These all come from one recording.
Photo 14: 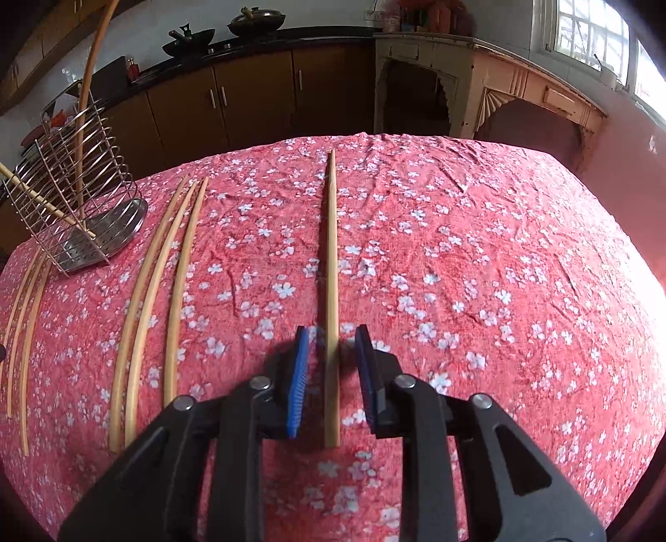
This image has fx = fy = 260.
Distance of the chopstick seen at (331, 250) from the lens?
6.6 inches.
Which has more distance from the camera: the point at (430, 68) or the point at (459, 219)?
The point at (430, 68).
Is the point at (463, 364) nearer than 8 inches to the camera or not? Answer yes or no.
Yes.
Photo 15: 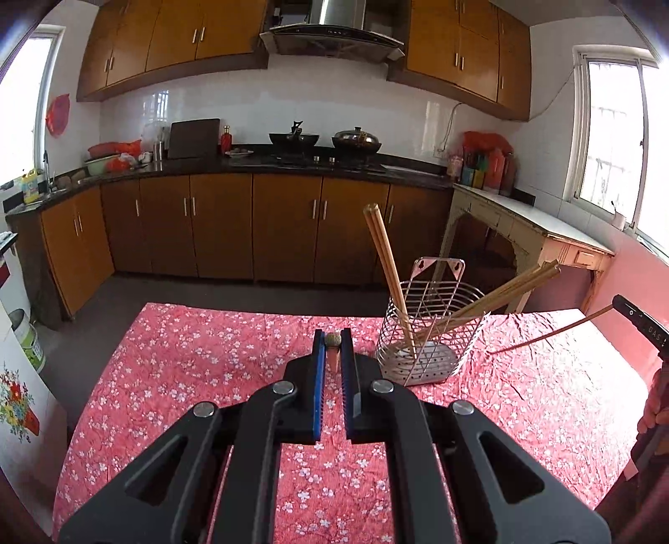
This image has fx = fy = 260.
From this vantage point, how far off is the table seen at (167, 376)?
11.3 inches.
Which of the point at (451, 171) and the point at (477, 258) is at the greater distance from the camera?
The point at (451, 171).
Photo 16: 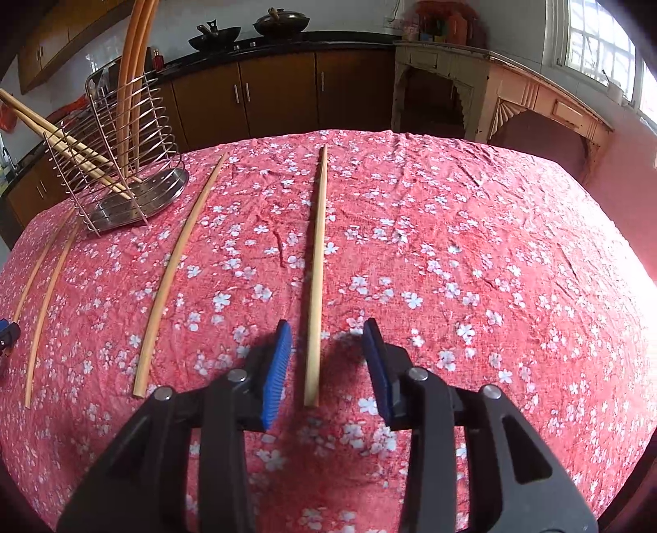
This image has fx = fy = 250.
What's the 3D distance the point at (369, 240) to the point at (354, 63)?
50.1 inches.
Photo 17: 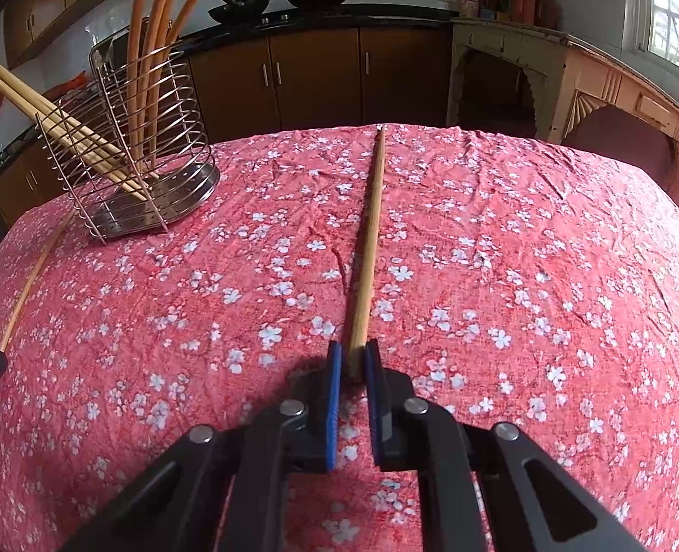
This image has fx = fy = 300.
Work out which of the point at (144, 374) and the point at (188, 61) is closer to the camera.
The point at (144, 374).
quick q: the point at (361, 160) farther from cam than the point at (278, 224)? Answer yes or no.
Yes.
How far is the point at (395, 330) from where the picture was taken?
5.4 inches.
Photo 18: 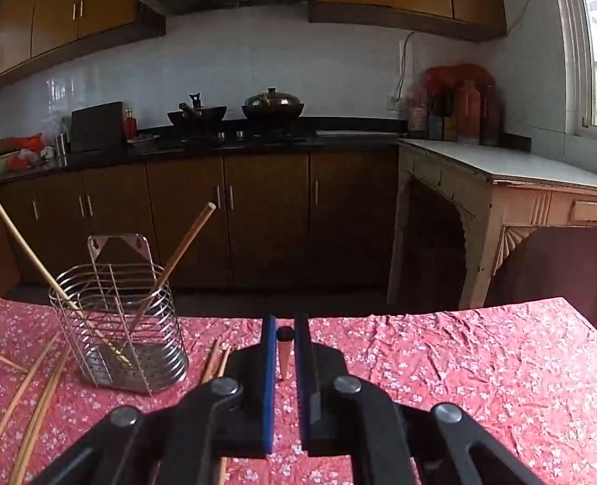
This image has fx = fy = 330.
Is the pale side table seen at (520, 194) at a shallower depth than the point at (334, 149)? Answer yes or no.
Yes.
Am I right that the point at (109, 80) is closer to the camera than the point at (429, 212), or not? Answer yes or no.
No.
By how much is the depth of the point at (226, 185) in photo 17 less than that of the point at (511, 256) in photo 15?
44.4 inches.
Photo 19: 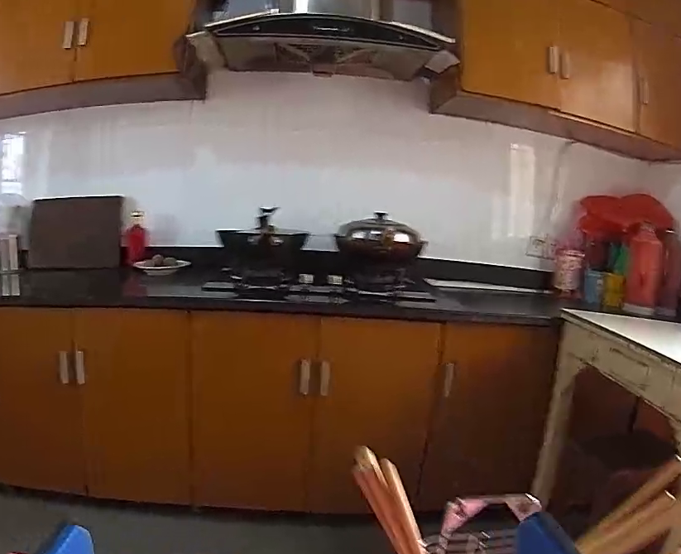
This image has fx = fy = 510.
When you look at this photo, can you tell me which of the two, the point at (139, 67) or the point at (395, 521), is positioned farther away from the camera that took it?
The point at (139, 67).
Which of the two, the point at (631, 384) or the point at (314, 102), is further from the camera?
The point at (314, 102).
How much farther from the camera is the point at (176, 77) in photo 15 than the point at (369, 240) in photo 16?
42.6 inches.
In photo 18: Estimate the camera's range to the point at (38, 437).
8.8 inches.
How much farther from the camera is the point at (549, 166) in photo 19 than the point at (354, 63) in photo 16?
44.3 inches.
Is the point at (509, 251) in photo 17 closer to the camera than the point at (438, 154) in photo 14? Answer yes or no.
Yes.
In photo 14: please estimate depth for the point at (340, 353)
5.0 inches.
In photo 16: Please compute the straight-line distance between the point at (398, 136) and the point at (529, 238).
8.6 inches.
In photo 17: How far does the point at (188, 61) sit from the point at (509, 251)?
57.2 inches.
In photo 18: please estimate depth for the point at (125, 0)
46.9 inches.
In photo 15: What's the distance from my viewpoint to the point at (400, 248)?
62.3 inches.
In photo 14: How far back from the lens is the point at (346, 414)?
4.2 inches.
